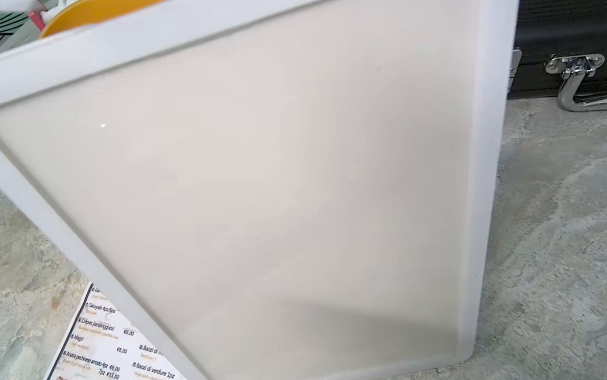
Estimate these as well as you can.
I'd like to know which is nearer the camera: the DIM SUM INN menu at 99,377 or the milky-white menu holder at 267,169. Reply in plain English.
From the camera's viewpoint, the closer of the DIM SUM INN menu at 99,377 and the milky-white menu holder at 267,169 is the milky-white menu holder.

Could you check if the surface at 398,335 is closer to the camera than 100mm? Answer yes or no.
No.

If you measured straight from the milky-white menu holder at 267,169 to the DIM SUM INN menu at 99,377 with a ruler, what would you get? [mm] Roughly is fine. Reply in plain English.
From the milky-white menu holder at 267,169 to the DIM SUM INN menu at 99,377 it is 240mm.

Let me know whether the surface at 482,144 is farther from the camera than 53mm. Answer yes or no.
Yes.

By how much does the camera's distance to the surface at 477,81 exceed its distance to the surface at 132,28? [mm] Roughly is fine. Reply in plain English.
The depth of the surface at 477,81 minus the depth of the surface at 132,28 comes out to 22mm.

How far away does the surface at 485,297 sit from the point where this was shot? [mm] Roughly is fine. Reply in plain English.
The surface at 485,297 is at a depth of 243mm.

